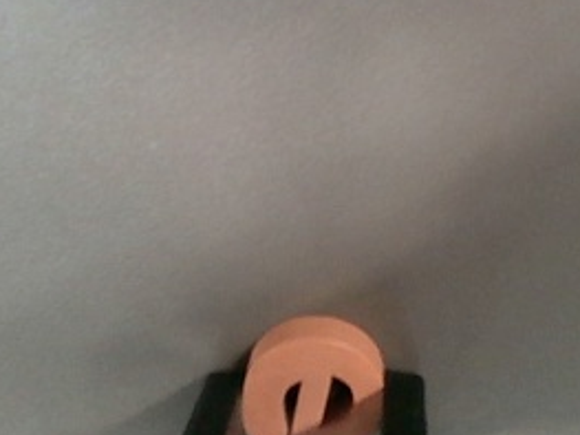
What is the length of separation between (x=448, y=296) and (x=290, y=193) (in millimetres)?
34

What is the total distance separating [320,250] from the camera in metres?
0.151

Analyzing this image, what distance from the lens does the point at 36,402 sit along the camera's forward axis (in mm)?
167

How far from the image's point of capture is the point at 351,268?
0.152 m

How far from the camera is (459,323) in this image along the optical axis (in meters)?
0.156

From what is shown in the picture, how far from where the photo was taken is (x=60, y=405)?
16.7cm

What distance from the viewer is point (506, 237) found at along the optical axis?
148 millimetres

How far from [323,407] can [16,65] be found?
77mm

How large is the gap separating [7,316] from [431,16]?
0.300ft

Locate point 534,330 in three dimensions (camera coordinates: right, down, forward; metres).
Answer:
(0.045, 0.020, 0.155)

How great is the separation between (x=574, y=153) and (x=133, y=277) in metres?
0.079

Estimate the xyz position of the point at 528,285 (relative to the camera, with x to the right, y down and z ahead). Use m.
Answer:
(0.043, 0.012, 0.152)

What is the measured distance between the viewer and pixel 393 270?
15.2 cm

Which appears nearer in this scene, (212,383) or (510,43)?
(510,43)

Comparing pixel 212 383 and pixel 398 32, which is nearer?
pixel 398 32

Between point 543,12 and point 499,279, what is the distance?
0.048 m

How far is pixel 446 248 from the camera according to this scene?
0.149 m

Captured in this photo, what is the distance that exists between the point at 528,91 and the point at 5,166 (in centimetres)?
8.8

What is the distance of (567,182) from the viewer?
0.469ft

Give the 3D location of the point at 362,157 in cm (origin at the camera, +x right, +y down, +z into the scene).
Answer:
(1.2, -1.0, 14.3)
